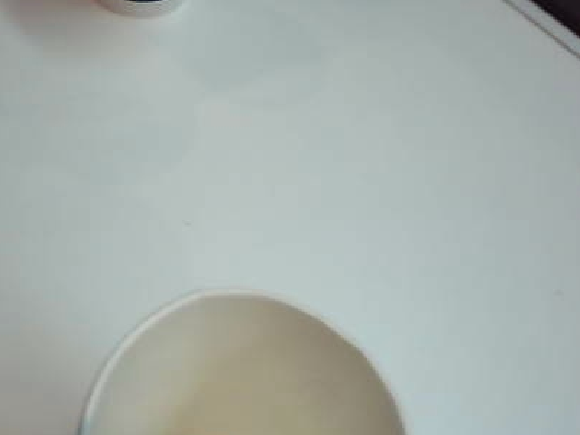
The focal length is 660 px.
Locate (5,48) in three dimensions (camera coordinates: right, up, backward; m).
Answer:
(-0.137, 0.081, -0.314)

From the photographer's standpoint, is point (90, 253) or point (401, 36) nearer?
point (90, 253)

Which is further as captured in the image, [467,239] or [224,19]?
[224,19]

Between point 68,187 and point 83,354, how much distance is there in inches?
3.07

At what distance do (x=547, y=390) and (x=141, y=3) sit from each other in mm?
260

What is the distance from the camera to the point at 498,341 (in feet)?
0.880

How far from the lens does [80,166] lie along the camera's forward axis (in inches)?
10.99

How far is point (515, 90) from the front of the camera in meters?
0.370

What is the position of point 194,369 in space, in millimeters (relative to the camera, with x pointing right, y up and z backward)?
(-26, -41, -173)

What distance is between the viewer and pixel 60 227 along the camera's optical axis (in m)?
0.259

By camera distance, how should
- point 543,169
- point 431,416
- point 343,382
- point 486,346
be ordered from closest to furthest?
point 343,382, point 431,416, point 486,346, point 543,169

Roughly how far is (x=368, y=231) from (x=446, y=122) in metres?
0.088

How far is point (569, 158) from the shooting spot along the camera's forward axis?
0.344m

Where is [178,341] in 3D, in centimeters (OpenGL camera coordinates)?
(-2.8, -3.1, -16.0)

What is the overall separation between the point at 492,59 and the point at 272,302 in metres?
0.273

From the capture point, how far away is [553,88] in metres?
0.376

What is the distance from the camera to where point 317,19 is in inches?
14.73

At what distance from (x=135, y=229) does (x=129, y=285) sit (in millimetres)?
27

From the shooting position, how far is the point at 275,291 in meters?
0.261

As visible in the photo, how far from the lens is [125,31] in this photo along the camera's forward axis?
0.338m

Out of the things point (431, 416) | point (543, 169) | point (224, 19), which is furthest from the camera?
point (224, 19)

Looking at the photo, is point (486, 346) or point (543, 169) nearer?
point (486, 346)

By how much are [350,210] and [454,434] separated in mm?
104
